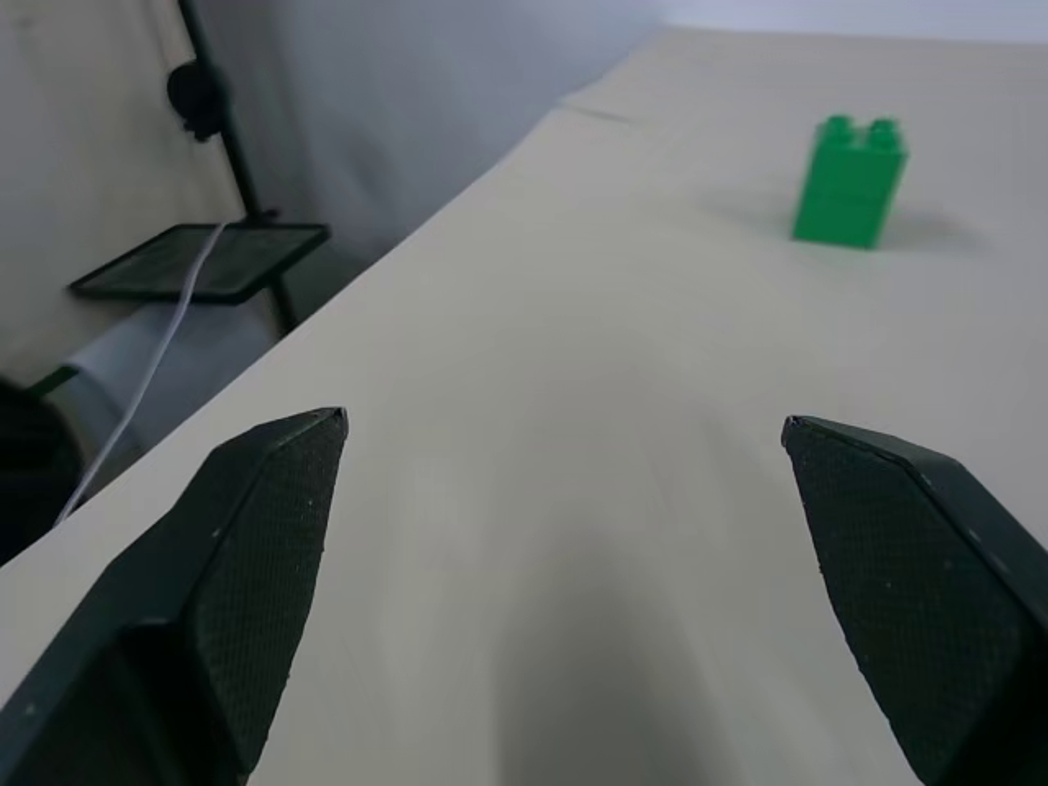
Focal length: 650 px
<question>Could you tell me whether the green cube would fit into a gap 0.02 m wide? Answer yes or no.</question>
<answer>no</answer>
<question>Quick one: depth of the green cube, in m?</question>
<answer>0.242</answer>
